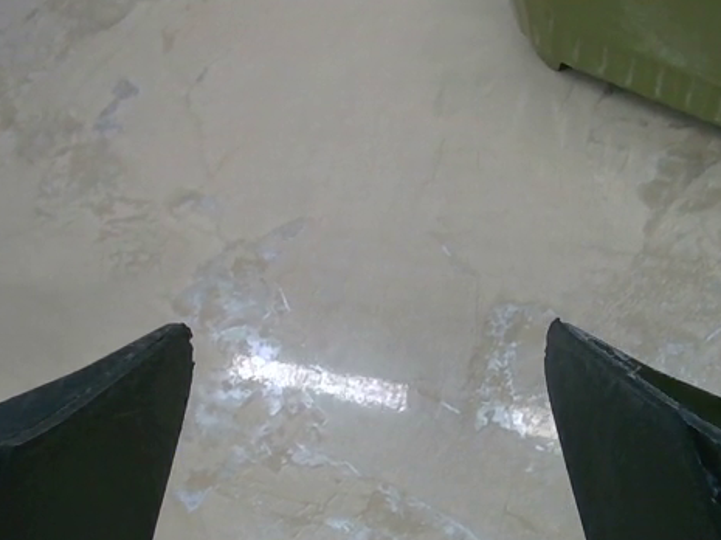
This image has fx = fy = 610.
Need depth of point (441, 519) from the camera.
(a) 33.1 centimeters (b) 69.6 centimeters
a
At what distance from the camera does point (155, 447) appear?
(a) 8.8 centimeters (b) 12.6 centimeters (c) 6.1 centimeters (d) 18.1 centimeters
b
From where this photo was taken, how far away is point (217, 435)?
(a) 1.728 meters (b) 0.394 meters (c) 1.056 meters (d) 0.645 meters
b
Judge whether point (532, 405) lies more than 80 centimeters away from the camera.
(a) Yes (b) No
b
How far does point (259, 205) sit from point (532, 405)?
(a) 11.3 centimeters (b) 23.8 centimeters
b
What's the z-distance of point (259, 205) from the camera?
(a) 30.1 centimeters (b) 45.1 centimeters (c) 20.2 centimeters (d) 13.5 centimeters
b
